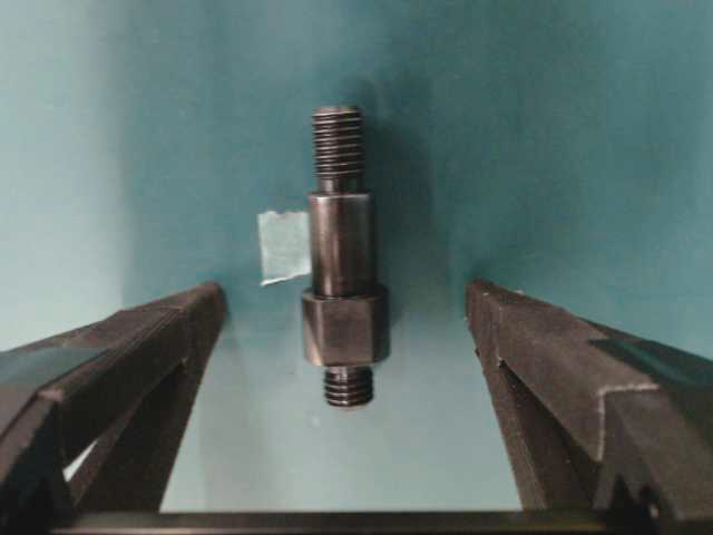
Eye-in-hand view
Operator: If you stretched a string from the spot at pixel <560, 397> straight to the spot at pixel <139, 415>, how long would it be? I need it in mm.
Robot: 72
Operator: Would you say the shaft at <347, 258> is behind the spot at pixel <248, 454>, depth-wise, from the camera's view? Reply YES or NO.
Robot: NO
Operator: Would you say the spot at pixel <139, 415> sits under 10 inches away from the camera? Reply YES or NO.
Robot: YES
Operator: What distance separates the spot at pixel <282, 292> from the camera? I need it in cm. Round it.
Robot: 17
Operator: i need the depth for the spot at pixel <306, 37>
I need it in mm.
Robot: 154
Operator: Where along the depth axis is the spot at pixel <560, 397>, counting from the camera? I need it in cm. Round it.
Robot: 10
